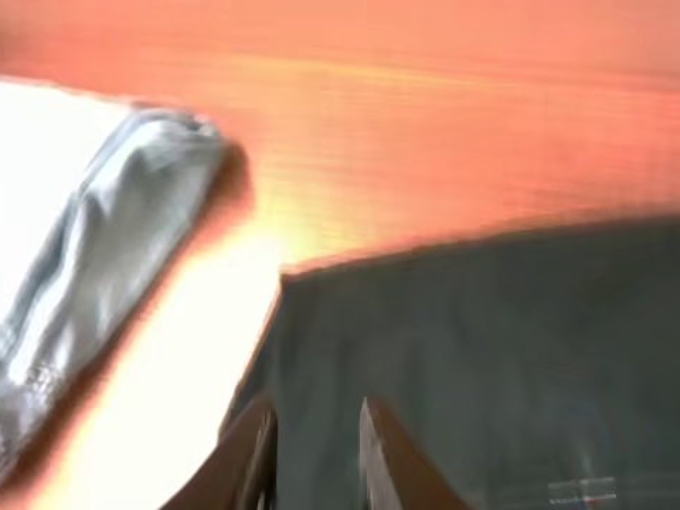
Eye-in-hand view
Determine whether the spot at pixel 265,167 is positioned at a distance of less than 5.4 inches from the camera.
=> no
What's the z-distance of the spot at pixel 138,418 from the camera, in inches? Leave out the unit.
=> 10.9
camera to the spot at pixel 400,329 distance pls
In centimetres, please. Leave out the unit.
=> 27.0
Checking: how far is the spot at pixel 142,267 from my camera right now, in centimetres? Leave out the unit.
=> 28.9
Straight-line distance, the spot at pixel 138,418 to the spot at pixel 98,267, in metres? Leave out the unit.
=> 0.097
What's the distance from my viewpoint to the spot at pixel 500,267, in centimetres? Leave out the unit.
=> 27.5
